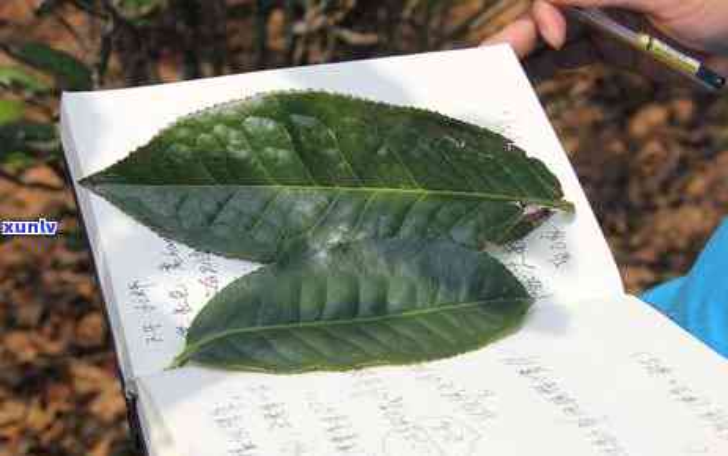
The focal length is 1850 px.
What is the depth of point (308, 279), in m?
0.524
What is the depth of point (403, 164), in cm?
55.3
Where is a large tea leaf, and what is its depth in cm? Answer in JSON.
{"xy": [327, 176], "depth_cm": 54.5}
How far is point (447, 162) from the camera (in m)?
0.558
